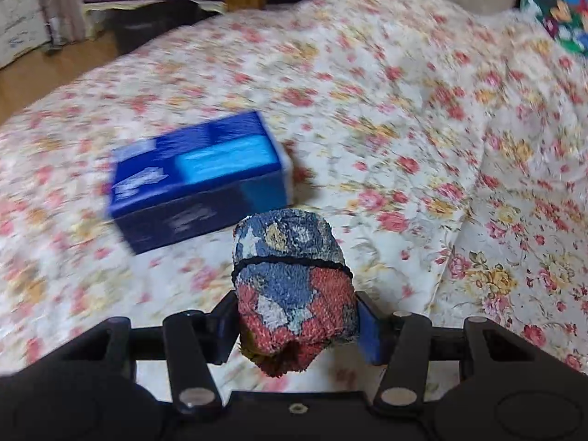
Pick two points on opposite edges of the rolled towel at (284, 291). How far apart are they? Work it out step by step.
Real span ≈ 4.3 cm
Edge pixels: (237, 299), (352, 282)
Span in pixels = √((352 - 237)² + (299 - 282)²) = 116 px
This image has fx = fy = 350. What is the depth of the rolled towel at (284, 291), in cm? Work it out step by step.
Distance from the camera = focal length · real span / span in pixels = 350 · 4.3 / 116 = 13.0 cm
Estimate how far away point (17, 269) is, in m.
0.255
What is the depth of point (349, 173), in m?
0.334
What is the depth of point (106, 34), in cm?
174.5
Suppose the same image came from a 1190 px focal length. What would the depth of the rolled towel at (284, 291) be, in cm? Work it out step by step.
Distance from the camera = focal length · real span / span in pixels = 1190 · 4.3 / 116 = 44.1 cm
